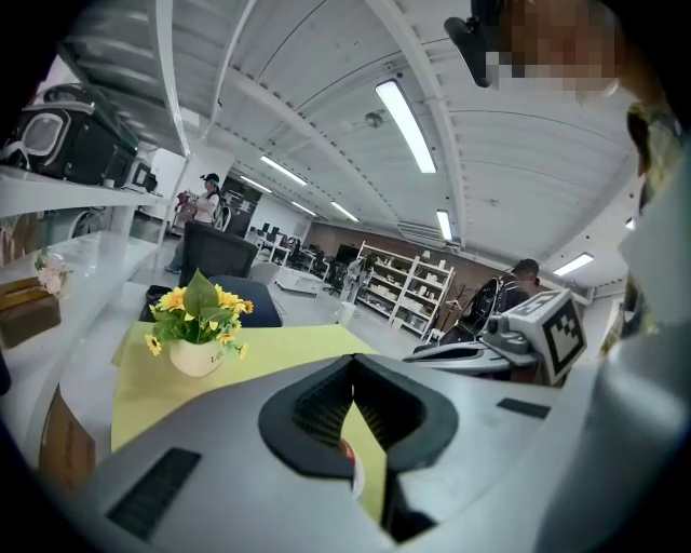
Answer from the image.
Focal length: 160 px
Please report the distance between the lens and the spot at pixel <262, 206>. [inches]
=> It's about 173.7 in away.
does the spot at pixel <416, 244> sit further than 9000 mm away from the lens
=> No.
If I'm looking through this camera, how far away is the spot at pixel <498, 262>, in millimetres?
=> The camera is 3180 mm from the spot at pixel <498, 262>.
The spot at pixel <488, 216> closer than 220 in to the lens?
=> Yes.
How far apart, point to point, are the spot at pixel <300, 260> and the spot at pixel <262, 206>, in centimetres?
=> That's roughly 207.6 cm.
